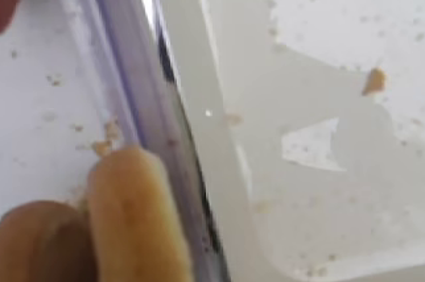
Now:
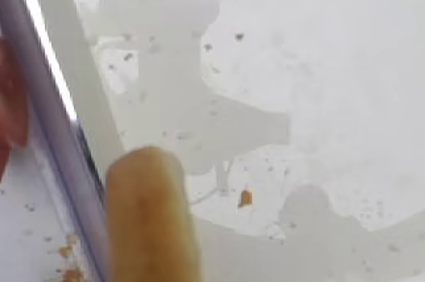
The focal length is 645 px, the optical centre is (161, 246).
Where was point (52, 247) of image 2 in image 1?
[83, 140]
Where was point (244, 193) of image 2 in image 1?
[375, 72]
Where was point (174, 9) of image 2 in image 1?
out of view
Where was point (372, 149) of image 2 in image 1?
out of view
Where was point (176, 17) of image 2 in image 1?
out of view
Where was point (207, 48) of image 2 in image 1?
out of view
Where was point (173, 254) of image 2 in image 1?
moved
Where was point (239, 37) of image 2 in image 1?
out of view
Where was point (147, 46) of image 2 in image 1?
out of view
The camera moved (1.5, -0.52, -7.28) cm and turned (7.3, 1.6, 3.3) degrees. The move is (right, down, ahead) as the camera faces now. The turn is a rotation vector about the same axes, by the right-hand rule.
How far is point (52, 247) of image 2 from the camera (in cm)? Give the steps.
Match in image 1: (83, 140)
Lens distortion: small
Without the rotation = (83, 140) rotated by (-7.3, -1.6, -3.3) degrees = (62, 228)
Disparity in y = 228 - 247 = -19 px
Pixels from centre = 228 - 246 = -18 px
Depth = (focal length * move down - pixels from centre * move ahead) / disparity = (645 * (-0.52) - (-18) * (-7.28)) / (-19) = (-335.4 - 131.04) / (-19) = -466.44 / (-19) = 24.5 cm
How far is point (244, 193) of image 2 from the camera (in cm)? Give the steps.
Match in image 1: (375, 72)
Lens distortion: small
Without the rotation = (375, 72) rotated by (-7.3, -1.6, -3.3) degrees = (342, 148)
Disparity in x = 342 - 244 = 98 px
Pixels from centre = 342 - 161 = 181 px
Depth = (focal length * move right - pixels from centre * move ahead) / disparity = (645 * 1.5 - 181 * (-7.28)) / 98 = (967.5 - (-1317.68)) / 98 = 2285.18 / 98 = 23.3 cm
